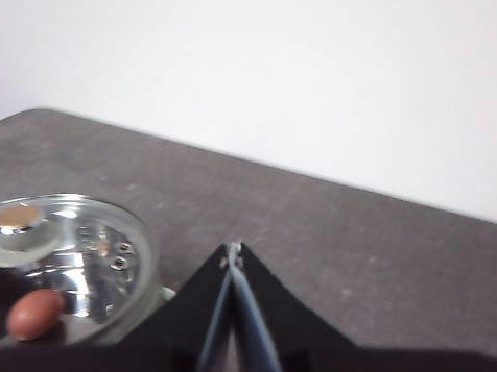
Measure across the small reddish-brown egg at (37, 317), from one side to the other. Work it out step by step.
Actual size ≈ 4.3 cm
Edge pixels: (21, 297), (49, 331)
Apparent size = √((49 − 21)² + (331 − 297)²) = 44 px
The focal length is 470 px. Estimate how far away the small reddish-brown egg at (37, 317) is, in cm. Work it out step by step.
Distance from the camera = focal length × actual size ÷ apparent size = 470 × 4.3 ÷ 44 = 45.9 cm
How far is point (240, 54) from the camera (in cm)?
83.8
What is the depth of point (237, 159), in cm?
92.4
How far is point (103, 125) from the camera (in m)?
1.045
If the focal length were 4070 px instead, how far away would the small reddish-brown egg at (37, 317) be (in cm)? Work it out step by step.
Distance from the camera = focal length × actual size ÷ apparent size = 4070 × 4.3 ÷ 44 = 397.8 cm
